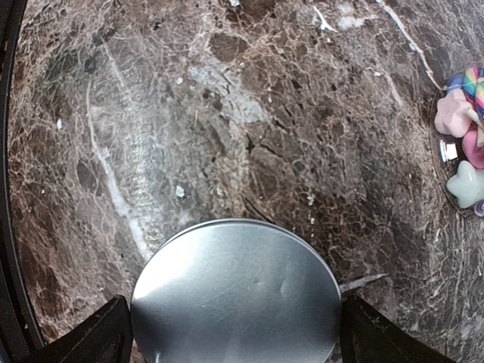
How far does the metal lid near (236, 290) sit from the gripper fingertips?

approximately 14 mm

